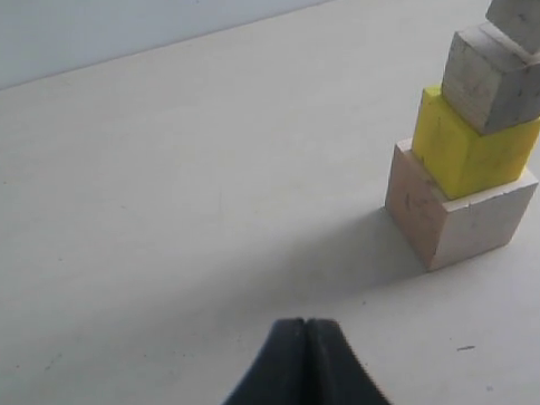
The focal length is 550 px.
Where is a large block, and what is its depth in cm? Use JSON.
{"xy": [446, 232], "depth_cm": 41.6}
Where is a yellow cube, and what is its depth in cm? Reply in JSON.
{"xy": [466, 161], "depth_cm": 37.3}
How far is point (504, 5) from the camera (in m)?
0.31
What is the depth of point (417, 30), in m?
0.68
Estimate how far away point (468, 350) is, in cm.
41.3
